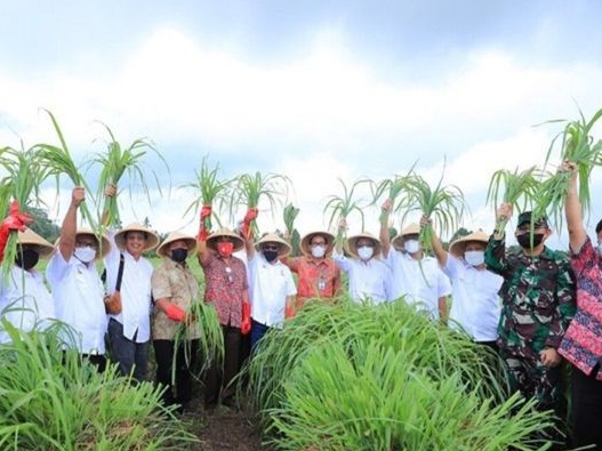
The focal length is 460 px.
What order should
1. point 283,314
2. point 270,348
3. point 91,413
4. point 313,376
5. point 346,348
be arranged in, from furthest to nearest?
point 283,314 → point 270,348 → point 346,348 → point 313,376 → point 91,413

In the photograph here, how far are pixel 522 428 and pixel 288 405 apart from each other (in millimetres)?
1340

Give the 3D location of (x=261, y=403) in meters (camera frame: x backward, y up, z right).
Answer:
(-3.78, -1.50, -0.34)

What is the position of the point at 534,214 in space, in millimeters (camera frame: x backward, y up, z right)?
(-3414, 76, 1636)

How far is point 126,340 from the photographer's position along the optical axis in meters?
3.99

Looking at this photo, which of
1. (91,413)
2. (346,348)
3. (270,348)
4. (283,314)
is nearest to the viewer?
(91,413)

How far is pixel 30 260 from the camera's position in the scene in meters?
3.47

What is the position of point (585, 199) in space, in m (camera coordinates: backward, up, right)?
(-3.43, 0.18, 1.98)

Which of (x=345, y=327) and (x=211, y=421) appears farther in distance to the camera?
(x=211, y=421)

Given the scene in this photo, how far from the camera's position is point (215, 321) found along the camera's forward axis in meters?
4.02

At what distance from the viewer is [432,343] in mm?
3285

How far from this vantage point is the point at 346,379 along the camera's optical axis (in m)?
2.38

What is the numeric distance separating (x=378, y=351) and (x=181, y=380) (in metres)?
2.38

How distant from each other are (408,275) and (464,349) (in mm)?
1871

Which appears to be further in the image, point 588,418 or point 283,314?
point 283,314

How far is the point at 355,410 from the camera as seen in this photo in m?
2.17

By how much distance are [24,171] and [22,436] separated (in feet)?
5.30

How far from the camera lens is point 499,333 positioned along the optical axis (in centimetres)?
384

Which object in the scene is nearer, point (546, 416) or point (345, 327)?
point (546, 416)

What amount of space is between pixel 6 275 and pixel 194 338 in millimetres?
1863

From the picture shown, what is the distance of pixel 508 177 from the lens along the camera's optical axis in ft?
12.5

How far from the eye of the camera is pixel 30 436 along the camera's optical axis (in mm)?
1858

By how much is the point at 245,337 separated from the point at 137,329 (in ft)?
4.17
